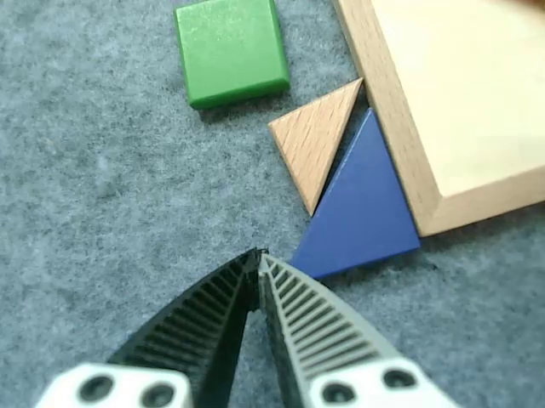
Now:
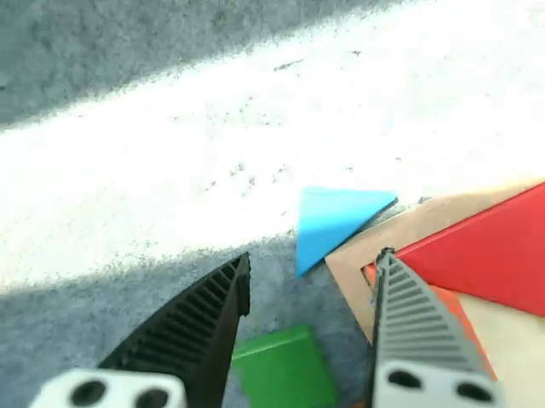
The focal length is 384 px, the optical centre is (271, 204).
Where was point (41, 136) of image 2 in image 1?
out of view
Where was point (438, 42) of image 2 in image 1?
out of view
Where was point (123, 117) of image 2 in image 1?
out of view
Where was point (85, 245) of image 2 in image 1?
out of view
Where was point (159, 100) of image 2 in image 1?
out of view
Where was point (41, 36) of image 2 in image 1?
out of view
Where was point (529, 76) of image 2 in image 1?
out of view
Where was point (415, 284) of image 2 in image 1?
on the gripper
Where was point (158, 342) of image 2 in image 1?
on the gripper
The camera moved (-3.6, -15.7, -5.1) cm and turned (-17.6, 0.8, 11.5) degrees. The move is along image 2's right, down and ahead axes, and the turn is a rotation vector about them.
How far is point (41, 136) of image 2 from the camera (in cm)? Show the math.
Match in image 1: out of view, so can't triangulate
Estimated depth ~ 15.0 cm
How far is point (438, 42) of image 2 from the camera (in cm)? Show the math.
Match in image 1: out of view, so can't triangulate
Estimated depth ~ 12.9 cm
